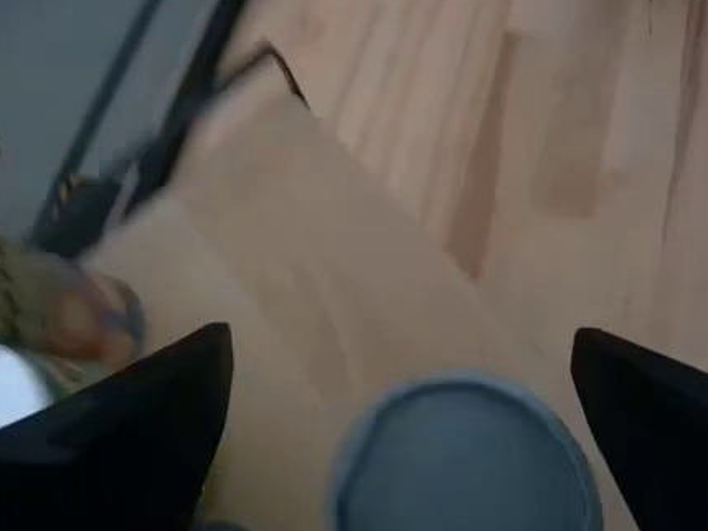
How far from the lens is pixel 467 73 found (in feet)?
1.395

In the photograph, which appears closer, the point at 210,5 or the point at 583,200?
the point at 583,200

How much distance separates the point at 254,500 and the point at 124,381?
6.14 inches

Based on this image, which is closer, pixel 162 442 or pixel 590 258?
pixel 162 442

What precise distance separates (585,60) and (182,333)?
1.168ft

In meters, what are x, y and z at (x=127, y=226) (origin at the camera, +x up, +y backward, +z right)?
(0.020, -0.272, -0.114)

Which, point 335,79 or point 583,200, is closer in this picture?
point 583,200

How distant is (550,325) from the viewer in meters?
0.349

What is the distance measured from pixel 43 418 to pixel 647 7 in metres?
0.485

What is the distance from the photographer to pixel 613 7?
0.413m

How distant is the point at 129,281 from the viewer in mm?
260

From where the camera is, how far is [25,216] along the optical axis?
159.8 cm

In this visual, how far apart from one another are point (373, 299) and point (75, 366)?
115mm

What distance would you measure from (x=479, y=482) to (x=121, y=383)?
91mm

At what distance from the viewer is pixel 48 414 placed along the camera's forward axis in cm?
6.7

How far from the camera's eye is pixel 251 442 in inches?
8.72

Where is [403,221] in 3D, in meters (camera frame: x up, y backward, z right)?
(0.020, -0.239, 0.022)

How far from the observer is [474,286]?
22.3 centimetres

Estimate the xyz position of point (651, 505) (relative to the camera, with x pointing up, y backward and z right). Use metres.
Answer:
(-0.038, -0.084, 0.047)

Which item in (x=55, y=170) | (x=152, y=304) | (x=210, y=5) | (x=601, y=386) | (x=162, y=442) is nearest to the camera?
(x=162, y=442)

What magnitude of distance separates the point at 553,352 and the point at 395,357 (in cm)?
16.8

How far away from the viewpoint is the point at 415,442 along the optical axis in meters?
0.136

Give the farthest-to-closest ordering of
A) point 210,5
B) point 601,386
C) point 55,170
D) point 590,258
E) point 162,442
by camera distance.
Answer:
point 55,170, point 210,5, point 590,258, point 601,386, point 162,442
